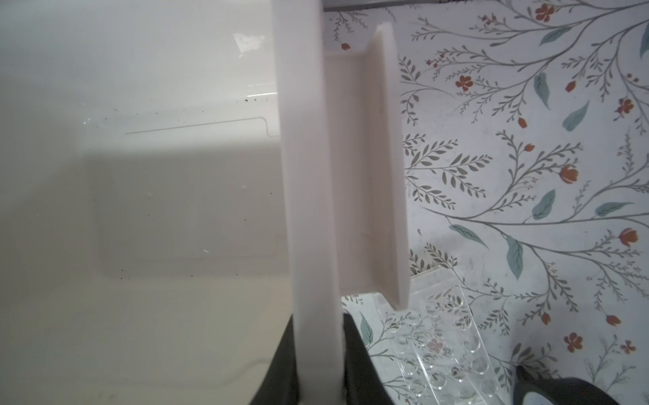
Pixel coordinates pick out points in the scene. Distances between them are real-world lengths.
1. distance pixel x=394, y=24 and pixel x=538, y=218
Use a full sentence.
The distance from pixel x=394, y=24 to pixel x=538, y=218 is 9.1in.
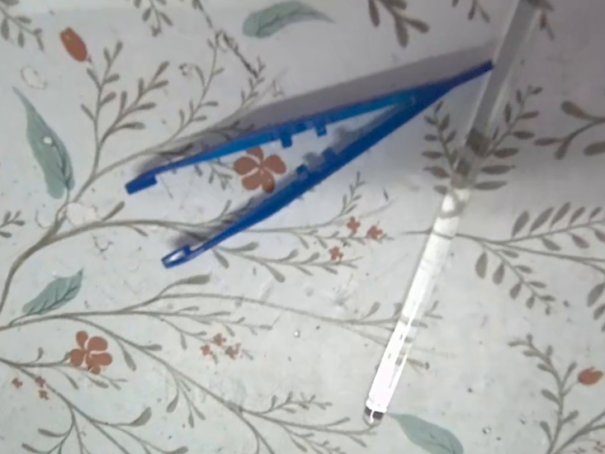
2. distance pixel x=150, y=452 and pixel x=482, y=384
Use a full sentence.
The distance from pixel x=150, y=452 to pixel x=482, y=384 is 4.7in.
